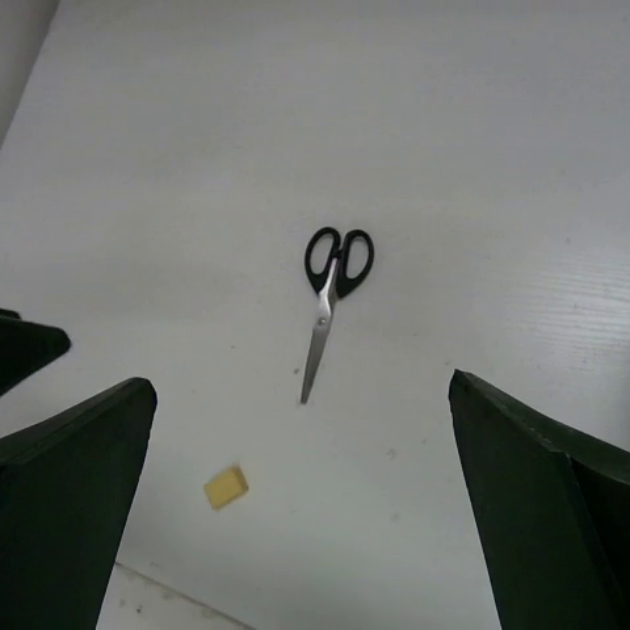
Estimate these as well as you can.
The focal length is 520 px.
Q: I'm aiming for the small yellow eraser: left or right from here? Format: JSON
A: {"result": "left"}
Q: Tell me how much farther the gripper must advance to line up with the small yellow eraser. Report lengths in millimetres. Format: JSON
A: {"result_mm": 92}
